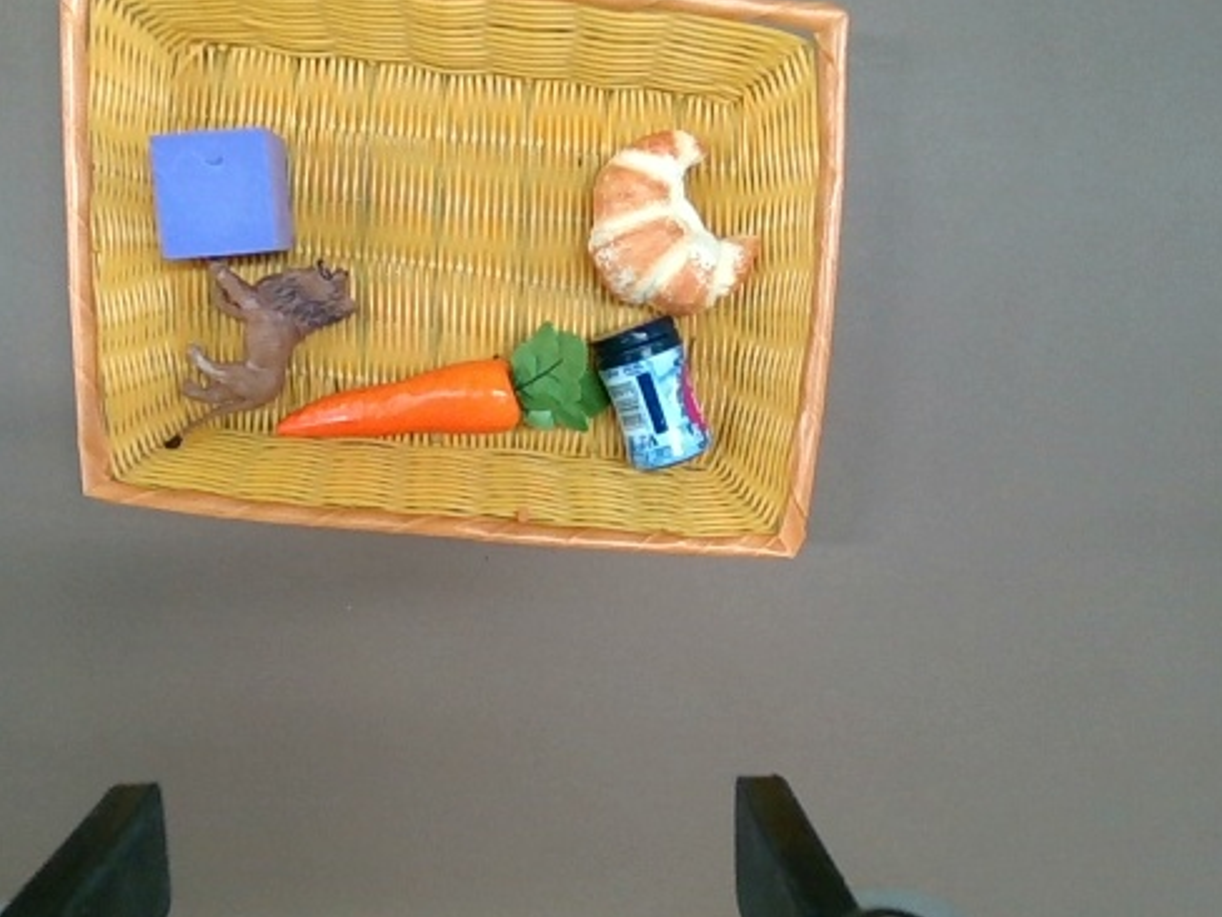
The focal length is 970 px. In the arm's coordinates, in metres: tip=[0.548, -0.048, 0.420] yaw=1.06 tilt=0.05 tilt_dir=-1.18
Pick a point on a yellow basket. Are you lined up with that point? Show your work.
Yellow basket: at (449, 108)
Going straight down, the gripper lands at: (515, 435)
Gap right in the picture ≈ -0.035 m
Gap up in the picture ≈ 0.183 m
Picture right, in the arm's axes = (cos(yaw), sin(yaw)) = (cos(1.06), sin(1.06)) = (0.489, 0.872)
Picture up, in the arm's axes = (-sin(yaw), cos(yaw)) = (-0.872, 0.489)
Move = gap right · picture right + gap up · picture up = -0.035 · (0.489, 0.872) + 0.183 · (-0.872, 0.489) = (-0.177, 0.059) m
Goal = tip + move = (0.548, -0.048) + (-0.177, 0.059) = (0.371, 0.011) m
Length of the move = √((-0.177)² + 0.059²) = 0.187 m
Lined up (within 0.02 m)? 0.187 ≥ 0.02, so no
